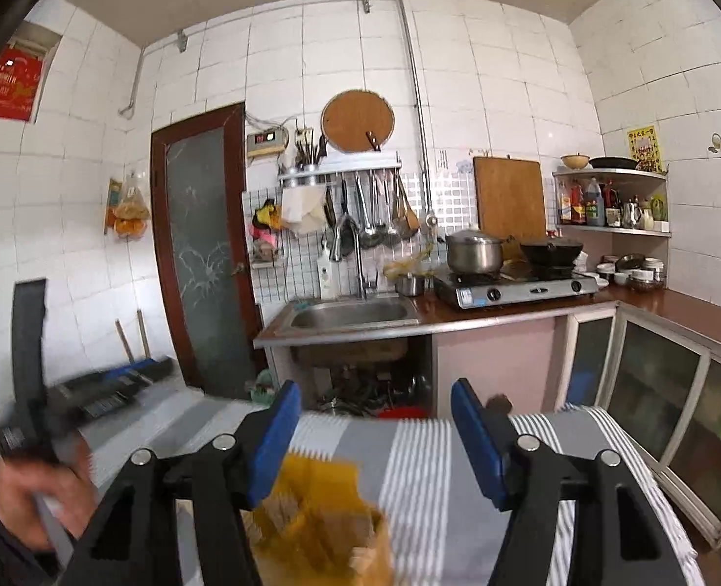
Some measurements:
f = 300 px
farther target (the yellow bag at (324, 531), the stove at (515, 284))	the stove
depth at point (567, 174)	1.30 m
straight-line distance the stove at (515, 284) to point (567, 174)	0.90 m
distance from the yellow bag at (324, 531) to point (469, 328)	0.85 m
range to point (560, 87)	1.27 m
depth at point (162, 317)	1.55 m
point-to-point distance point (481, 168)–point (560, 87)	0.95 m
